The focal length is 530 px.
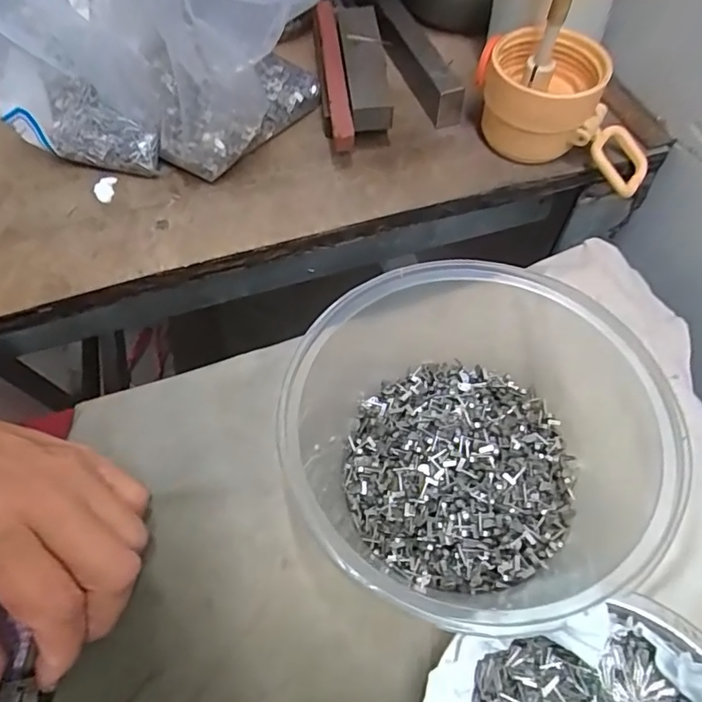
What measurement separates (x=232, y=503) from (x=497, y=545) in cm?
11.8

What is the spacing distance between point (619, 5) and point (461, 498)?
0.29 m

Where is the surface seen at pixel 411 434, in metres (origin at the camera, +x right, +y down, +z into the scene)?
(0.028, 0.038, 0.243)

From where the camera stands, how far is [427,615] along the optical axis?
6.25 inches

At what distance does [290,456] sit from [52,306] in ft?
0.58

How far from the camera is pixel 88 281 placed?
0.28 meters

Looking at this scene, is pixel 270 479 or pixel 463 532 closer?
pixel 463 532

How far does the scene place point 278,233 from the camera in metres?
0.30

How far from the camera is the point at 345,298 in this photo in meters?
0.22

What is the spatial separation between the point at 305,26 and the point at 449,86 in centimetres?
13.1

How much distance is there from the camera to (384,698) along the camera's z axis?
203 millimetres

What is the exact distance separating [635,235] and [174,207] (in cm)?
30.2

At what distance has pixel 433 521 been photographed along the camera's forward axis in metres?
0.23

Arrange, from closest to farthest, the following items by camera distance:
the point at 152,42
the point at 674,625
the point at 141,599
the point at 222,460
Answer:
1. the point at 674,625
2. the point at 141,599
3. the point at 222,460
4. the point at 152,42

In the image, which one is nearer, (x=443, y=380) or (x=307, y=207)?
(x=443, y=380)

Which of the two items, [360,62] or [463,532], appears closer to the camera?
[463,532]

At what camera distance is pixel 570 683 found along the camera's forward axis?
0.664 feet

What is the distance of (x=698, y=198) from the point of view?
13.17 inches

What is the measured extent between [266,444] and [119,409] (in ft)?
0.28

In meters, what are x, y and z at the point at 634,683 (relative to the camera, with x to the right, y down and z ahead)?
(0.108, 0.126, 0.200)

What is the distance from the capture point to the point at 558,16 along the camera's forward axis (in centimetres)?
27.2

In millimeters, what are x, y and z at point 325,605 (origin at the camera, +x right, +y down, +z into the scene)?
(-11, 107, 222)

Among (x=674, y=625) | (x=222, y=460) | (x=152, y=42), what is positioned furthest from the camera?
(x=152, y=42)
